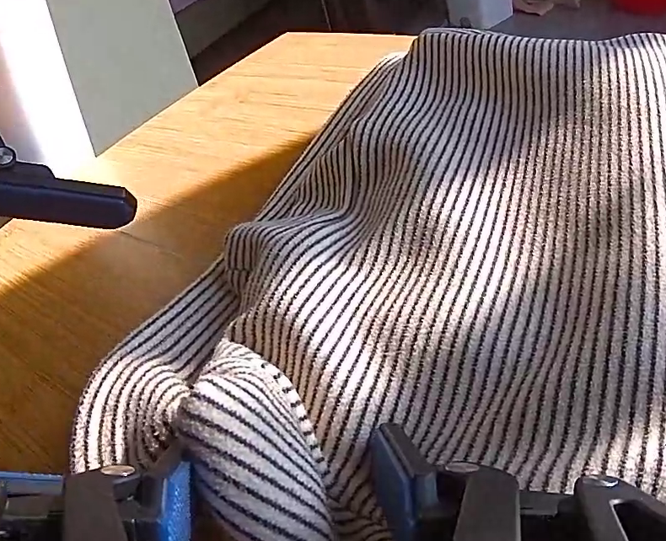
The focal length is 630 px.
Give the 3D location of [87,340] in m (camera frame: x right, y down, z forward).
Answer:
(-0.115, 0.033, 0.277)

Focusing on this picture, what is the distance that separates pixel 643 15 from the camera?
5.715 feet

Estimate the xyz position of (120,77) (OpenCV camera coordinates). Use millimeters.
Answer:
(-307, -286, 849)

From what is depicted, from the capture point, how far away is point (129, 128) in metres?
0.881

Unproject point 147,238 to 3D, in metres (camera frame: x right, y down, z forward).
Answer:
(-0.099, -0.018, 0.324)

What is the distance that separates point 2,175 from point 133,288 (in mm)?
118

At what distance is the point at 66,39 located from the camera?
74.7cm

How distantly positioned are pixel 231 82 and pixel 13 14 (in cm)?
17.2

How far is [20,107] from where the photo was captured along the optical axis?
1.334 feet

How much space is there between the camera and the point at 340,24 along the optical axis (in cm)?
162.3

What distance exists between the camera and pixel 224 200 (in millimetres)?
329

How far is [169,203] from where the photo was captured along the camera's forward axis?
0.342m

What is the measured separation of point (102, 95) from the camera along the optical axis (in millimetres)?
832

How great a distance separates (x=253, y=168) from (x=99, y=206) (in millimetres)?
155

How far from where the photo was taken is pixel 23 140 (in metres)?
0.420
